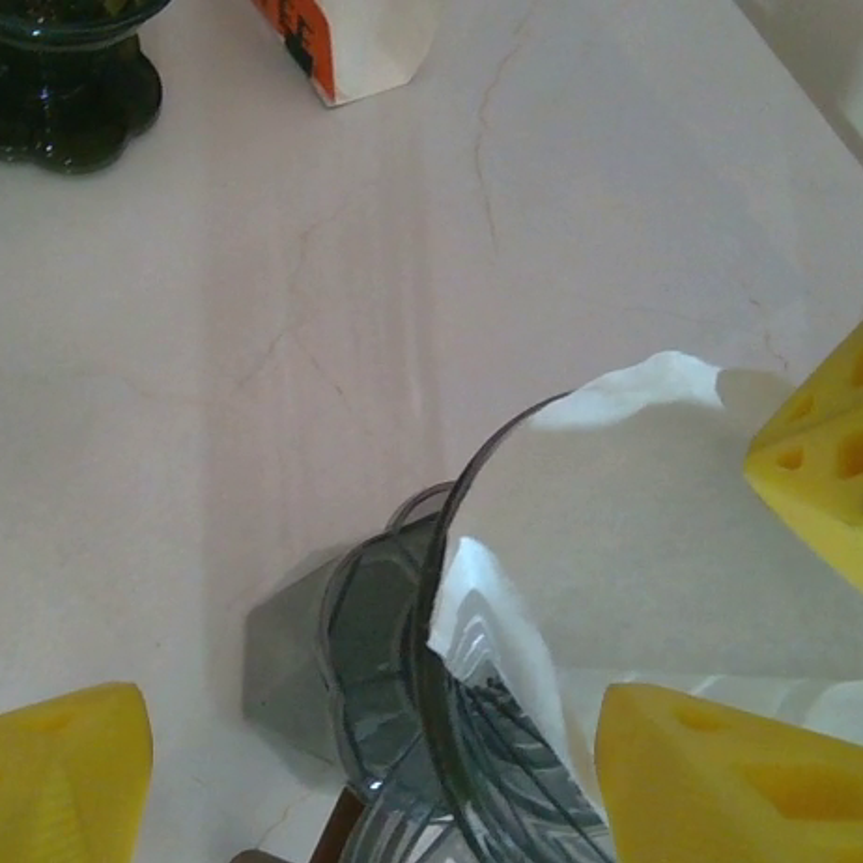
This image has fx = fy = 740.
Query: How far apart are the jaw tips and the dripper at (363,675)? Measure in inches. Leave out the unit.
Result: 3.8
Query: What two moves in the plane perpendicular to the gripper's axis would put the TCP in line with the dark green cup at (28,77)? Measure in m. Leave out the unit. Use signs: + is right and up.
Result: [-0.134, 0.079]
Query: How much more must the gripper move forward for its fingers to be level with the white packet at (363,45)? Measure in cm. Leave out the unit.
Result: 32.8
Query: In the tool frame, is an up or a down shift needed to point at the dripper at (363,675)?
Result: down
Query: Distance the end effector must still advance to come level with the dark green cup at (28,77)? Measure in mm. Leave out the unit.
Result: 249
